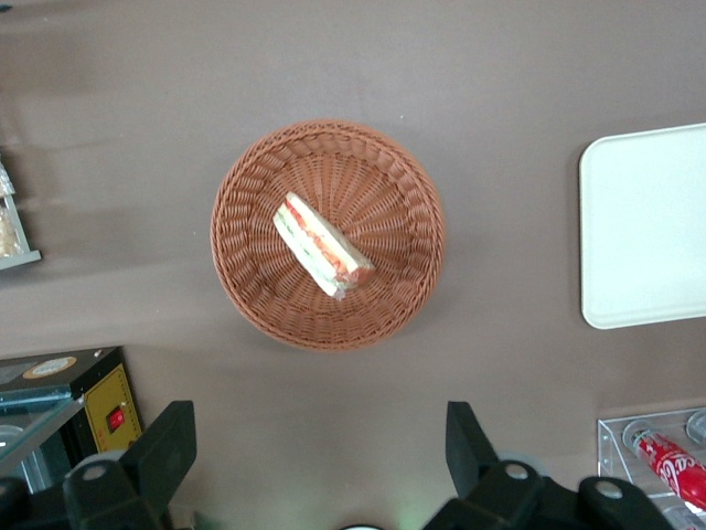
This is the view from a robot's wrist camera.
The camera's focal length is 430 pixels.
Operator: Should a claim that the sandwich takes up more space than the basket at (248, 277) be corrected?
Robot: yes
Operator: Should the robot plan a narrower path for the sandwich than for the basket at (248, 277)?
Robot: yes
